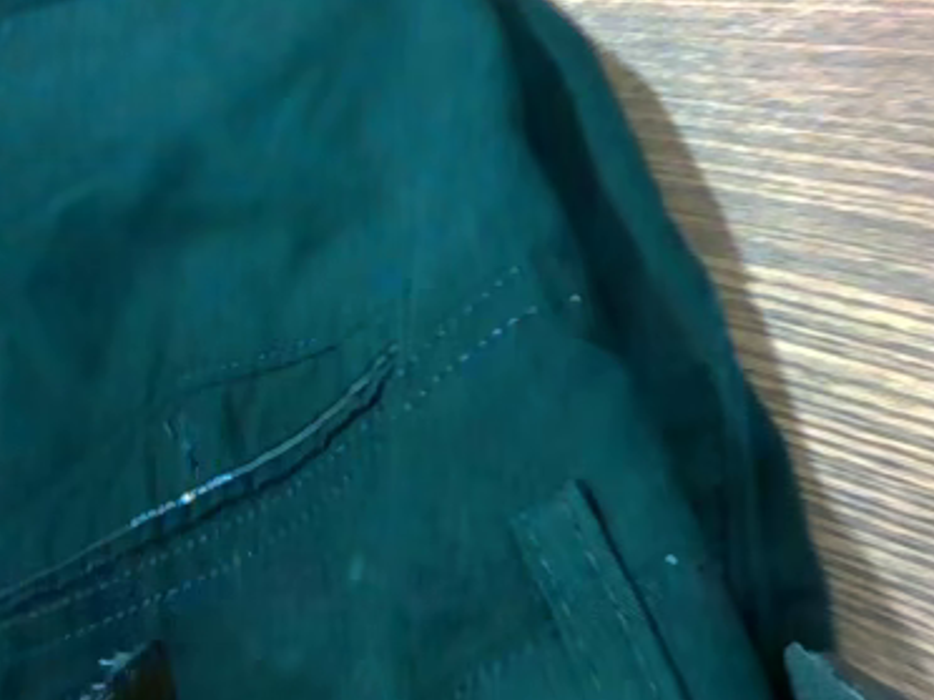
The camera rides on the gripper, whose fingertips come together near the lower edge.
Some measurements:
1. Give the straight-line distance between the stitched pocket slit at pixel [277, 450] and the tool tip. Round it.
approx. 4 inches
